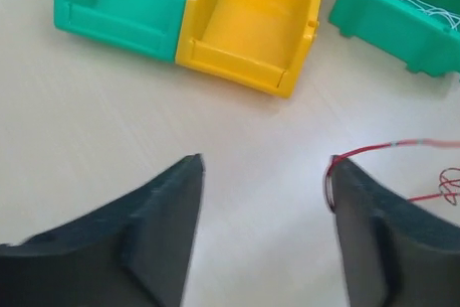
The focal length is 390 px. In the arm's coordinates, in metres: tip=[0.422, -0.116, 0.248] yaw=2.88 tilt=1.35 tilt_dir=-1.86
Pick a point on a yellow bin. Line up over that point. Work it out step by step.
Yellow bin: pixel (250, 20)
Going straight down, the gripper lands at: (236, 249)
Error right in the picture: about 0.003 m
Error up in the picture: about 0.248 m
Picture right, in the arm's axes = (cos(yaw), sin(yaw)) = (cos(2.88), sin(2.88)) = (-0.966, 0.259)
Picture up, in the arm's axes = (-sin(yaw), cos(yaw)) = (-0.259, -0.966)
Move = error right * picture right + error up * picture up = 0.003 * (-0.966, 0.259) + 0.248 * (-0.259, -0.966) = (-0.067, -0.239) m
New position = tip + move = (0.422, -0.116) + (-0.067, -0.239) = (0.355, -0.355) m
Length of the move = sqrt((-0.067)^2 + (-0.239)^2) = 0.248 m
Already lined up (within 0.02 m)? 0.248 >= 0.02, so no
